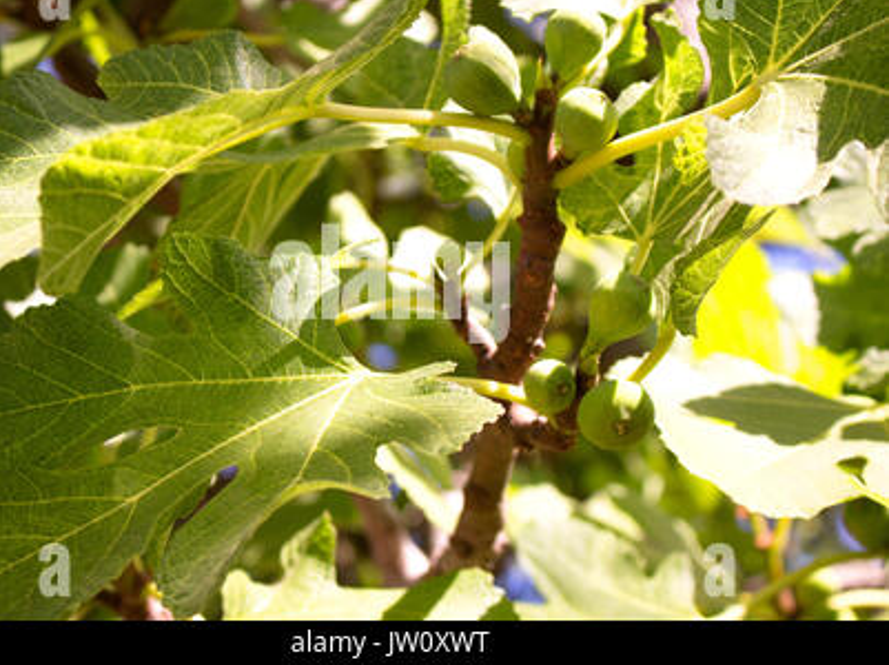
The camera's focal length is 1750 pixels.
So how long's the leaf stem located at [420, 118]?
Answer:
7.1 cm.
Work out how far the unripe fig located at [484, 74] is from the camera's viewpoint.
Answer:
55.5 cm.
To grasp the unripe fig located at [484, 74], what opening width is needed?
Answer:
2.3 cm.
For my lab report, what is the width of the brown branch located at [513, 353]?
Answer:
1.5 cm.
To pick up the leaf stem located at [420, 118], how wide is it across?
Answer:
0.5 cm.
